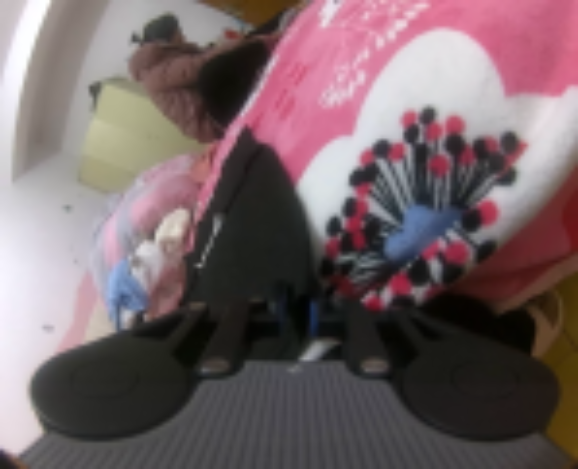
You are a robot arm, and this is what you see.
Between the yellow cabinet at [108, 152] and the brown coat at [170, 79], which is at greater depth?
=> the yellow cabinet
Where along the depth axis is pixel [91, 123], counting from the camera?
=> 176.8 cm
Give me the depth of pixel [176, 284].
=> 79.6 cm
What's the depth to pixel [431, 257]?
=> 10.2 cm
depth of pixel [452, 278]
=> 9.5 cm
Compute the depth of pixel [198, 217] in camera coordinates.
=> 81.9 cm
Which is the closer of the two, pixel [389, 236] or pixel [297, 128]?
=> pixel [389, 236]
